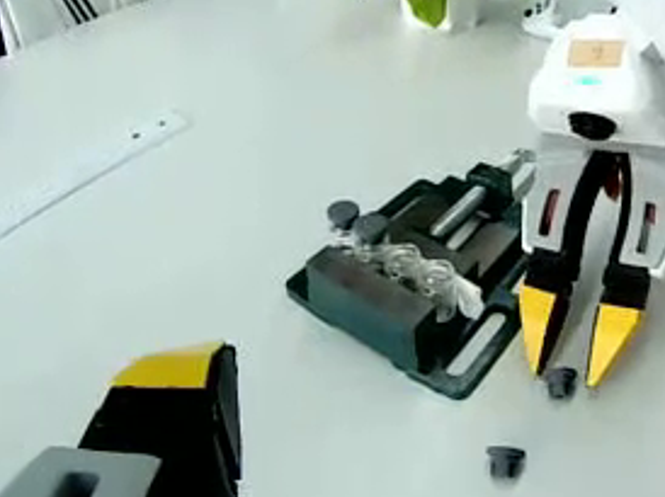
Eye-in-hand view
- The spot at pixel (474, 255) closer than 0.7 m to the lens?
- Yes.
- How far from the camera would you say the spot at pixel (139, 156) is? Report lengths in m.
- It's roughly 0.494 m from the lens.
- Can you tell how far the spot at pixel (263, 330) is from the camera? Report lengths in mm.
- 321 mm from the camera.
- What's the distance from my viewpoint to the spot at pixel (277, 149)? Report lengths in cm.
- I'd say 48.2 cm.
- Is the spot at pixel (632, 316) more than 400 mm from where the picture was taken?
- No.
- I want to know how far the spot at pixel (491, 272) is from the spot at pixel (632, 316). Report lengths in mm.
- My estimate is 91 mm.
